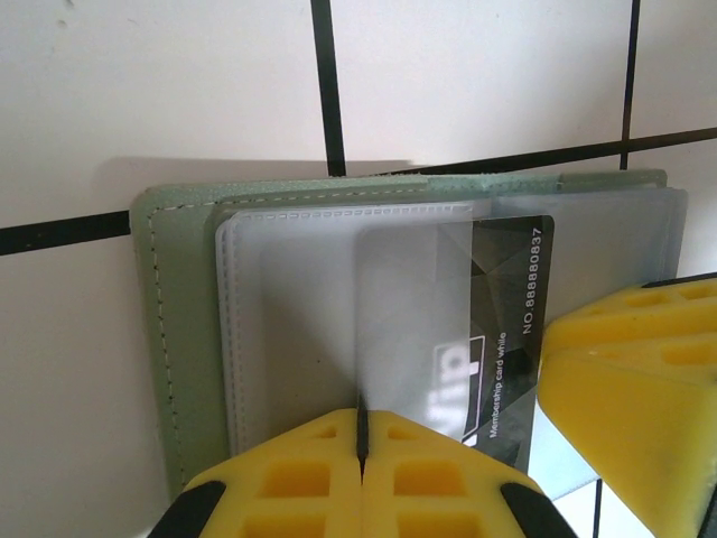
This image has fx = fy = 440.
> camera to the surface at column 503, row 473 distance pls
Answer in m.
0.066
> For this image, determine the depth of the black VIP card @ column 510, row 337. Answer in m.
0.110
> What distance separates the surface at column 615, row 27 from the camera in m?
0.122
